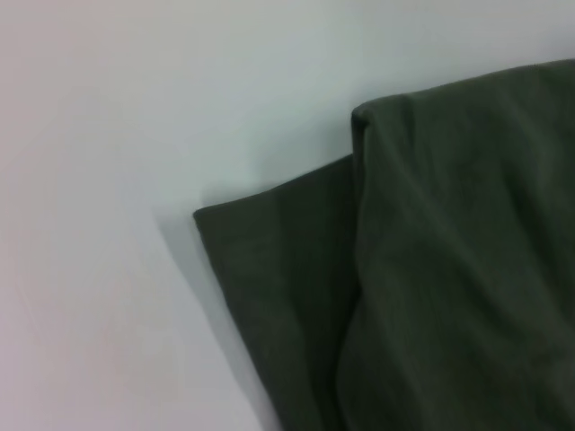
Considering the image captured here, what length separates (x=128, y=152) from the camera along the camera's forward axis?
210 millimetres

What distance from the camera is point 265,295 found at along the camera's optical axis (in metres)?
0.19

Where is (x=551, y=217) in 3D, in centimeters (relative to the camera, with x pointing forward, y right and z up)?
(19.8, 9.6, 0.0)

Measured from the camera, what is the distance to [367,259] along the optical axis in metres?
0.19

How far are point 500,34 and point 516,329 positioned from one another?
12.8 centimetres

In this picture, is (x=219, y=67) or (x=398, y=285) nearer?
(x=398, y=285)

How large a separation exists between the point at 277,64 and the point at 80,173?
0.09 m

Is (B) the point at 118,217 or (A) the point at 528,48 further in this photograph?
(A) the point at 528,48

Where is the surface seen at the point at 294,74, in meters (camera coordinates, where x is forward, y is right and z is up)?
(0.224, 0.005, 0.059)

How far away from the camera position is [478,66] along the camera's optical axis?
23.3cm

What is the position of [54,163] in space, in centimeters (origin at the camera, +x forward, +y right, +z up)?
(20.6, -8.5, 2.0)

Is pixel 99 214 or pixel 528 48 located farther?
pixel 528 48

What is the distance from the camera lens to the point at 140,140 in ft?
0.69

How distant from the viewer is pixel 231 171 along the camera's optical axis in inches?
8.31

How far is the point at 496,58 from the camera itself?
23.5 centimetres

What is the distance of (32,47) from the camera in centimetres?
21.8

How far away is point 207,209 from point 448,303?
91mm

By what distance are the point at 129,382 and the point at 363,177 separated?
0.11m

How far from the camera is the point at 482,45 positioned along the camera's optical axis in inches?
9.29

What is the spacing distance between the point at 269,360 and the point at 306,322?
18mm

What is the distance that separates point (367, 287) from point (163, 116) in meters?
0.10
